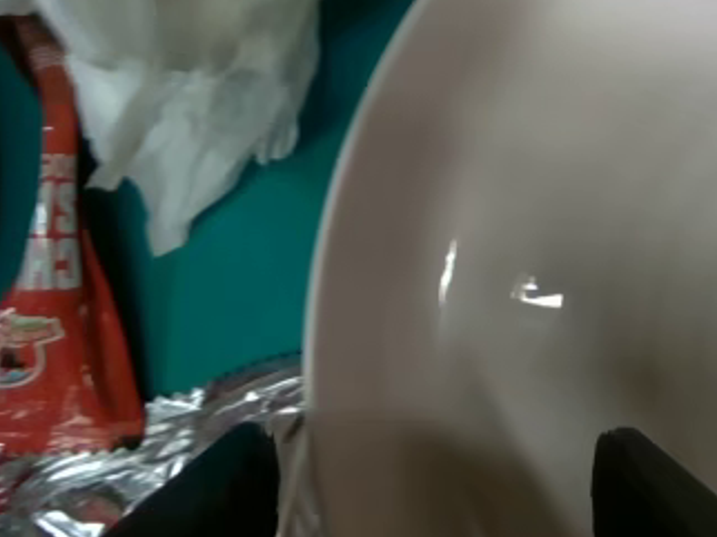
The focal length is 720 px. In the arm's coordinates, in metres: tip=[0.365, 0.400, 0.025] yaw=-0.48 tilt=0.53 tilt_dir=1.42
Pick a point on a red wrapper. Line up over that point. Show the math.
Red wrapper: at (34, 393)
Spot straight below the gripper: (456, 427)
Error right in the picture ~ -0.070 m
Error up in the picture ~ 0.004 m
Picture right, in the arm's axes = (cos(yaw), sin(yaw)) = (cos(-0.48), sin(-0.48)) = (0.887, -0.462)
Picture up, in the arm's axes = (-sin(yaw), cos(yaw)) = (0.462, 0.887)
Move = error right * picture right + error up * picture up = -0.070 * (0.887, -0.462) + 0.004 * (0.462, 0.887) = (-0.060, 0.036) m
New position = tip + move = (0.365, 0.400) + (-0.060, 0.036) = (0.305, 0.436) m
Length of the move = sqrt((-0.060)**2 + 0.036**2) = 0.070 m
Lined up before the move (within 0.02 m)? 0.070 >= 0.02, so no
